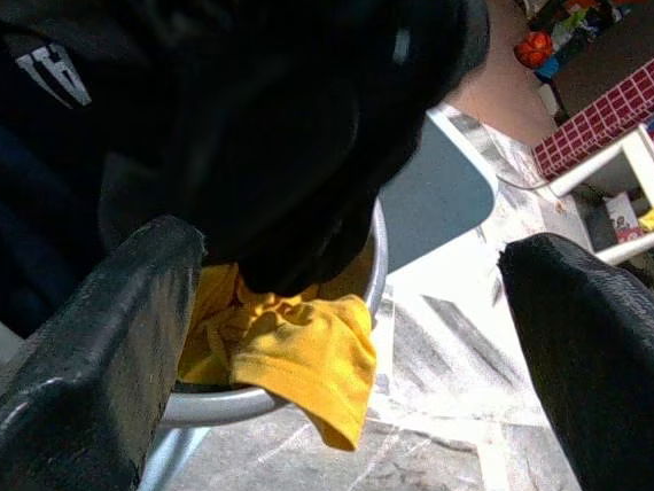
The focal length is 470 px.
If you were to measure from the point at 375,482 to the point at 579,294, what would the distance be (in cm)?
100.5

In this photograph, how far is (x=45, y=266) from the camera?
22.2 centimetres

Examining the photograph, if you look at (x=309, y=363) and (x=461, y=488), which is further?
(x=461, y=488)

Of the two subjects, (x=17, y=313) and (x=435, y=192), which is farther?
(x=435, y=192)

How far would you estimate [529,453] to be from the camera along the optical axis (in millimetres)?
1211

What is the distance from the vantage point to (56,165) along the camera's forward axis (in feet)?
0.679

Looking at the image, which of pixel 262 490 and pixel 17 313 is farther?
pixel 262 490

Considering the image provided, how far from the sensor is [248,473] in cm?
83.9

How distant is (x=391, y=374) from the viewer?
3.638 ft

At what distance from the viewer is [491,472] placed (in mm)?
1121

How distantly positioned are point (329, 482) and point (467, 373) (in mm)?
505

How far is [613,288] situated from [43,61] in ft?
0.692

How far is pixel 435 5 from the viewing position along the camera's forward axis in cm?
15.0

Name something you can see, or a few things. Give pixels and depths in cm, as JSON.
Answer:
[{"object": "yellow cloth", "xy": [302, 351], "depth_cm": 29.4}]

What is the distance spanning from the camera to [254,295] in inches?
14.92

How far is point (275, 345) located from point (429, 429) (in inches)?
35.67

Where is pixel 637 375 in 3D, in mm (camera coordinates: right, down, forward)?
(41, 17, 63)

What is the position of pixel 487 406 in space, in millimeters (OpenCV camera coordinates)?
(409, 414, 1216)
